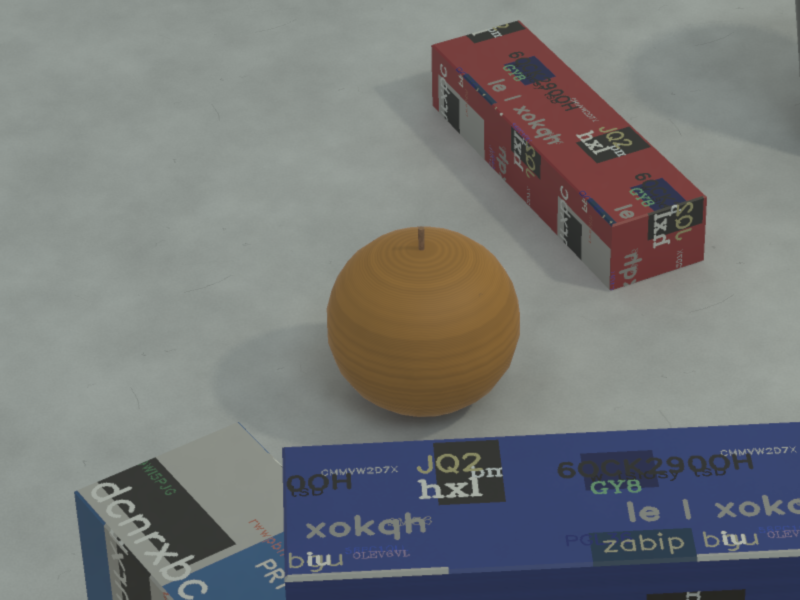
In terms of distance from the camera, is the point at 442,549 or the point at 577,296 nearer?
the point at 442,549

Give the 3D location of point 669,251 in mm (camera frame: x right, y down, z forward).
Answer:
(118, -21, 1184)

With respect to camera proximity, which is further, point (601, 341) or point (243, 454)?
point (601, 341)

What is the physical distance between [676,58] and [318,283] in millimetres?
251

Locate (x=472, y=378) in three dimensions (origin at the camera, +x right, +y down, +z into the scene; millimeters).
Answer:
(29, 31, 1080)

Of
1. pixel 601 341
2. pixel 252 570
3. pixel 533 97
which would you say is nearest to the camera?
pixel 252 570

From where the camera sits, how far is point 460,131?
4.203 feet

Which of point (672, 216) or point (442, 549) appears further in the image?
point (672, 216)

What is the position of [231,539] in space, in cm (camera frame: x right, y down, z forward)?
(-5.1, 7.3, 82.5)

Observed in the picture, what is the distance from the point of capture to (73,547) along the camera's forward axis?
1055 mm

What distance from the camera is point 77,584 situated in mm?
1038

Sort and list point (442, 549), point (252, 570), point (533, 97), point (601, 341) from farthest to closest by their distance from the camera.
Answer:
1. point (533, 97)
2. point (601, 341)
3. point (252, 570)
4. point (442, 549)

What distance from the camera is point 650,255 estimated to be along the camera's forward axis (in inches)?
46.44

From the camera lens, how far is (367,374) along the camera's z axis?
108.1 centimetres

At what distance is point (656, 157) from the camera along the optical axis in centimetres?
120.1

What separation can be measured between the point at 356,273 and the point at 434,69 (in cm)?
22.8

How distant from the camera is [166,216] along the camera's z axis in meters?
1.235

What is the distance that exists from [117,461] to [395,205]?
211 mm

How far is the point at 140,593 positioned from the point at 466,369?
0.278 m

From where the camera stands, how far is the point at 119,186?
4.120ft

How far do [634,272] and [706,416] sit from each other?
0.313 ft

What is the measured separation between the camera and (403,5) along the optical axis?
4.534 feet

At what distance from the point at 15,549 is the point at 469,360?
0.634 ft
